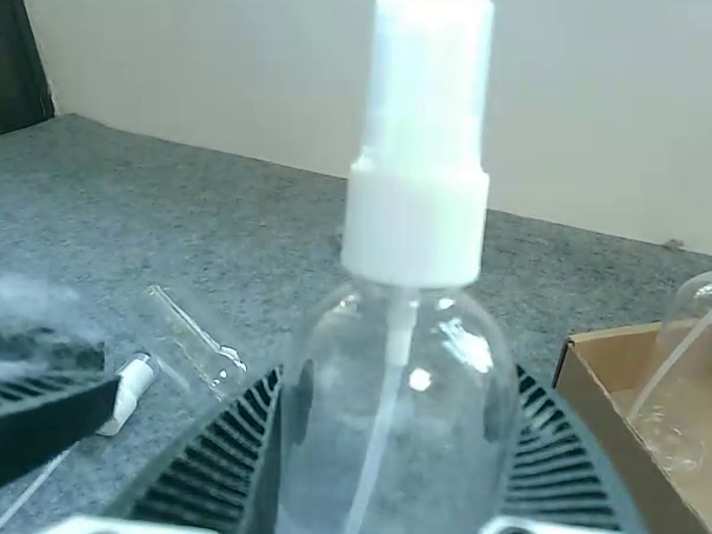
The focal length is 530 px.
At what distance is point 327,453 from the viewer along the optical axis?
0.10 m

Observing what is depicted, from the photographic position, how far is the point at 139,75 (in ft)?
2.02

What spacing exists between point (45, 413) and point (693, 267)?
42.6cm

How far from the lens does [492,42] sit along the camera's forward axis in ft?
1.36

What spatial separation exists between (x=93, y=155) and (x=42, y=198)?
10.9cm

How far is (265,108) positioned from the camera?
551 mm

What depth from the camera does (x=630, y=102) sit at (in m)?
0.39

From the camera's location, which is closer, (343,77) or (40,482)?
(40,482)

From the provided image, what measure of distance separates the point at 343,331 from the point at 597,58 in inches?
14.80

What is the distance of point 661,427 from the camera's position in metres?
0.27

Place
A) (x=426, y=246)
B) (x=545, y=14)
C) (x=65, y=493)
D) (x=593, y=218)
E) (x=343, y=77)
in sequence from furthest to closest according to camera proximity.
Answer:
1. (x=343, y=77)
2. (x=593, y=218)
3. (x=545, y=14)
4. (x=65, y=493)
5. (x=426, y=246)

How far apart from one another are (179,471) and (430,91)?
0.238ft

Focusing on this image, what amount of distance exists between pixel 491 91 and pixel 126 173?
368 millimetres

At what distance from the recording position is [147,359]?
1.028ft

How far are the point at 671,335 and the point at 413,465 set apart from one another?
0.608ft

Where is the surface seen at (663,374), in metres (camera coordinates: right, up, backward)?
(0.133, -0.047, -0.229)

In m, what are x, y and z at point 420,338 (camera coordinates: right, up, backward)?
(0.011, -0.012, -0.092)

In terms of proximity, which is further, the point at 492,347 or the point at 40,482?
the point at 40,482

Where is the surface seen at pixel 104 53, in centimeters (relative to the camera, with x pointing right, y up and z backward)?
(-29.3, 24.9, -62.5)

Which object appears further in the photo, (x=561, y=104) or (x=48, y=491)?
(x=561, y=104)

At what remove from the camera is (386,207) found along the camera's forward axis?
8.8 centimetres

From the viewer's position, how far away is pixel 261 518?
3.47 inches

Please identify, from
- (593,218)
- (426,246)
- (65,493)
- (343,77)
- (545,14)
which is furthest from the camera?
(343,77)
